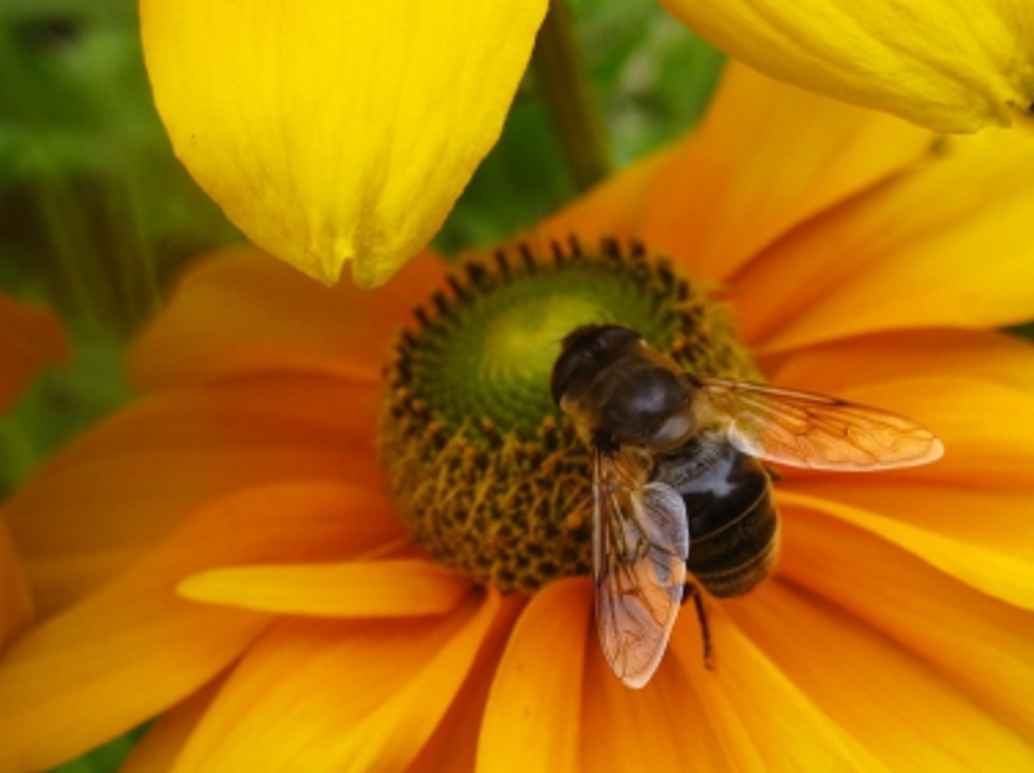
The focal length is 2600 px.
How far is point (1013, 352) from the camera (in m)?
0.128
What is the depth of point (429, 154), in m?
0.090
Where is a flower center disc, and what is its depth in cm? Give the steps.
Location: (506, 407)
Endpoints: (421, 544), (634, 242)
Size in pixels = √((634 − 421)² + (544 − 242)²) = 370 px
Physical size ≈ 1.8 cm
Depth = focal length × physical size ÷ size in pixels = 2600 × 1.8 ÷ 370 = 12.6 cm
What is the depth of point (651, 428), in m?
0.121
